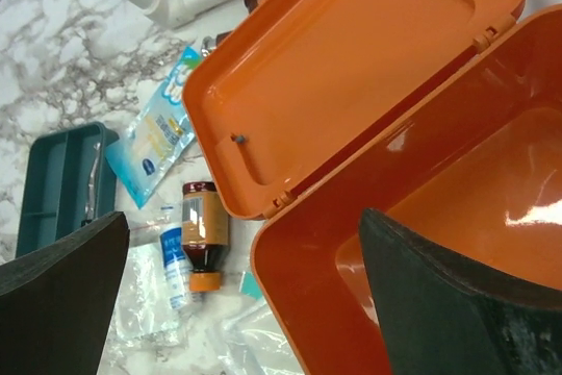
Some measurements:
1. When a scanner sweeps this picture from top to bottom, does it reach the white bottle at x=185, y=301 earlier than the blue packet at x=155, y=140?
No
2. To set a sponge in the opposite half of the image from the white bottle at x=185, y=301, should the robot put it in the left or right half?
Right
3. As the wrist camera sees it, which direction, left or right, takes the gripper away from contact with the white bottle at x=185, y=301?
Right
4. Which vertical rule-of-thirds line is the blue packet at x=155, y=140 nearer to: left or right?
Left
